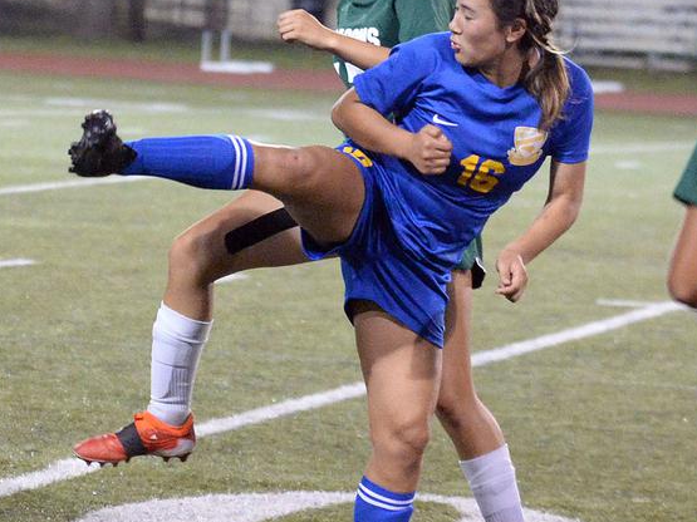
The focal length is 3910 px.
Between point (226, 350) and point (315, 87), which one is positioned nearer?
point (226, 350)

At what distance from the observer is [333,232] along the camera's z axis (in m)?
8.91

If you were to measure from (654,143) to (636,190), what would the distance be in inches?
380

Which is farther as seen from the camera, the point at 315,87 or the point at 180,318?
the point at 315,87

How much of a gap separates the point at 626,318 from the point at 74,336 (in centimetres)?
348

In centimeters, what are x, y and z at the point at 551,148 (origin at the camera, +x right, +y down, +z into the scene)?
(48, -27, 927)

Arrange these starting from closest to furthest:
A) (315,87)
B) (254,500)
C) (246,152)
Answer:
(246,152) → (254,500) → (315,87)

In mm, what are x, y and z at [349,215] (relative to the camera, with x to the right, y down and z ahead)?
(3, -104, 8875)

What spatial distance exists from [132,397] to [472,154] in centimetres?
536

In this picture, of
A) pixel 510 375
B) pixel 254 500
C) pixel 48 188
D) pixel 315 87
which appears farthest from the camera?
pixel 315 87

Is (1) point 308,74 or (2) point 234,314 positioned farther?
(1) point 308,74

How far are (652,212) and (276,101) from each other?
1922cm

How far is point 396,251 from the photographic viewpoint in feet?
29.5

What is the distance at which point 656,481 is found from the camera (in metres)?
12.4

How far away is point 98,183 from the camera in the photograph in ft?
89.6

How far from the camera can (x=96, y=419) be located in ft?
43.4

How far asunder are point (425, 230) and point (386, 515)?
2.20 ft

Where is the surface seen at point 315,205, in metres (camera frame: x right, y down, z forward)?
(-0.07, -0.13, 8.80)

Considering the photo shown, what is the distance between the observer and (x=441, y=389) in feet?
31.5

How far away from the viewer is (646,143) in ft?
130

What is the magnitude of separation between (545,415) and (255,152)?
5606 mm

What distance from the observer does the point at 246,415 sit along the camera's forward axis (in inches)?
534

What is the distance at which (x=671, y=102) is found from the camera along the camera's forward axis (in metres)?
54.1
